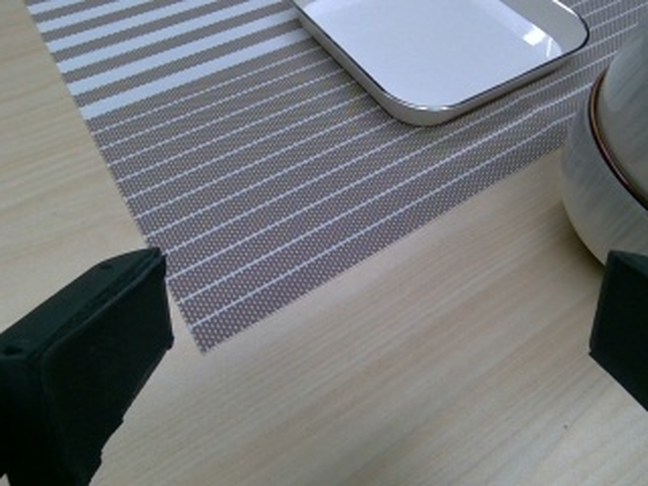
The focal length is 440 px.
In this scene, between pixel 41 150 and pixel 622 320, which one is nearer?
pixel 622 320

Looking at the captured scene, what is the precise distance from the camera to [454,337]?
0.182 m

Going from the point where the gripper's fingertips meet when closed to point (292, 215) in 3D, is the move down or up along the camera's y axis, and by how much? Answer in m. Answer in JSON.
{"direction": "up", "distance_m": 0.021}

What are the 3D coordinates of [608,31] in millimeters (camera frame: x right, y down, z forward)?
(197, -146, 294)

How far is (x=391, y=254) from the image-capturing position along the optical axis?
20.2 centimetres

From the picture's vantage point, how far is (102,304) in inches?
2.83

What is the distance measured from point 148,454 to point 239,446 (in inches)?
1.27

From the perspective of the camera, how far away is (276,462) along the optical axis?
0.518 ft

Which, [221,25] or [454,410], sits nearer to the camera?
[454,410]

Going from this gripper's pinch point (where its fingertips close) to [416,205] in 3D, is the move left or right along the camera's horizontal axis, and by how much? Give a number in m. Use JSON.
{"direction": "right", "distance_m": 0.032}

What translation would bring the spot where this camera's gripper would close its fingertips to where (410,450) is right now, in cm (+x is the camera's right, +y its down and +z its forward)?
(1.8, 6.9, 4.7)

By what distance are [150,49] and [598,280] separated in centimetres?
28.2

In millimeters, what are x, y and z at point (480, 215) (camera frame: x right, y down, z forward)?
(77, -13, 214)

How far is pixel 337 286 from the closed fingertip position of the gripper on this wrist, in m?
0.082

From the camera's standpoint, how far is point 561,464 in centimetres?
15.7

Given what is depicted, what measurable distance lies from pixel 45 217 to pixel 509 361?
0.716ft

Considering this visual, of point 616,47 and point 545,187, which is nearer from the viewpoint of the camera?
point 545,187

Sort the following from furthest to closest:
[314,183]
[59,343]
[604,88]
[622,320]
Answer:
[314,183], [604,88], [622,320], [59,343]

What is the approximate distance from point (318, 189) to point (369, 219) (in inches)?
1.20

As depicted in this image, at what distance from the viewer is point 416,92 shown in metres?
0.255

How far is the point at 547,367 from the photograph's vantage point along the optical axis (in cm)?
17.5

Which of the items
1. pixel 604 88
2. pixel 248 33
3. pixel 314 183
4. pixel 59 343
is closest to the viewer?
pixel 59 343

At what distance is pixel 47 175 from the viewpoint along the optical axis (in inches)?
8.82

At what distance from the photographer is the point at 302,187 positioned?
0.725 feet

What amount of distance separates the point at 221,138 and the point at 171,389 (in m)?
0.131

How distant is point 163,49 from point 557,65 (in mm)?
244

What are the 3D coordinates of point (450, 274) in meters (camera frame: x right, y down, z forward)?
(0.057, 0.014, 0.197)
